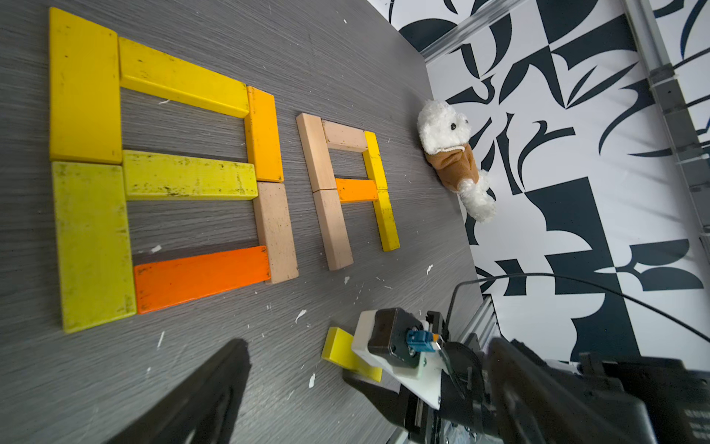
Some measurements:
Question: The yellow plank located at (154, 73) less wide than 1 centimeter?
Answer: no

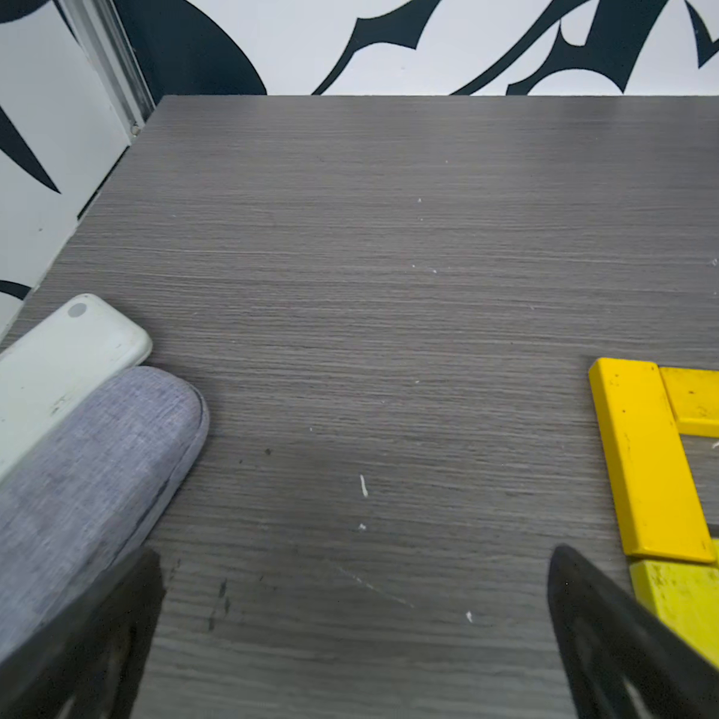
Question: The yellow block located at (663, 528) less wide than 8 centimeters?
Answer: yes

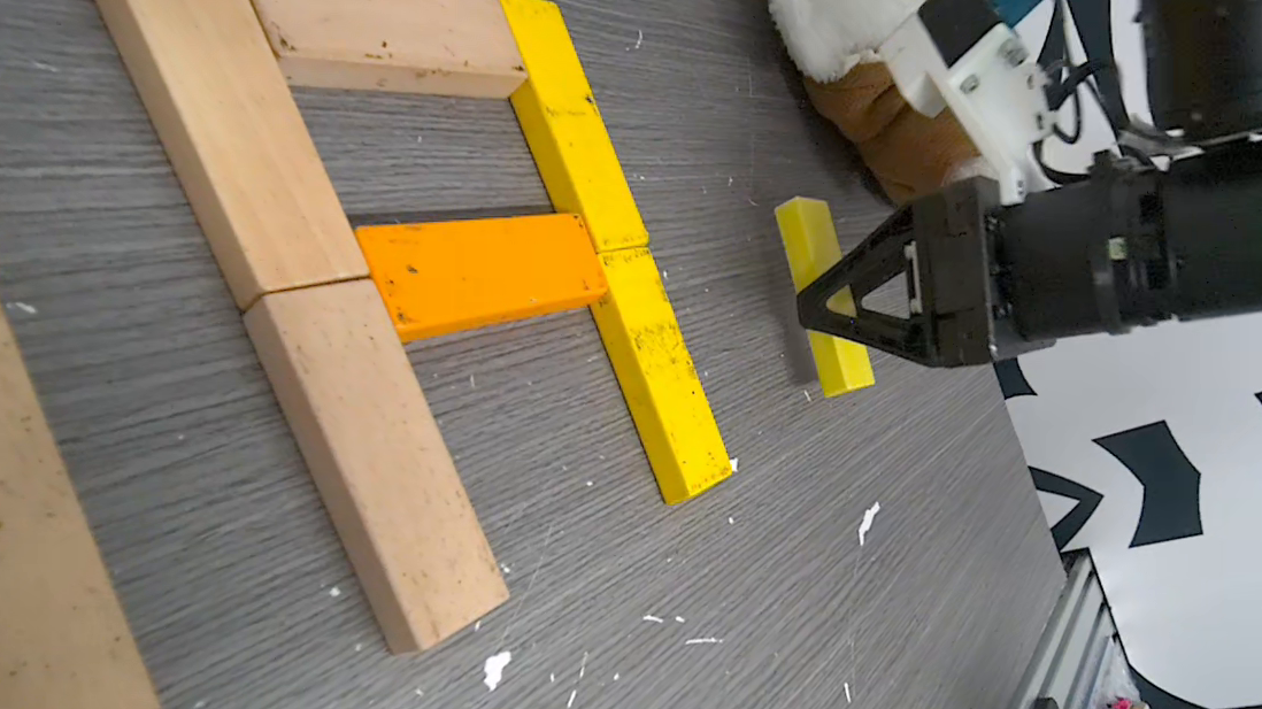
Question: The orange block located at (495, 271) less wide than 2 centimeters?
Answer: no

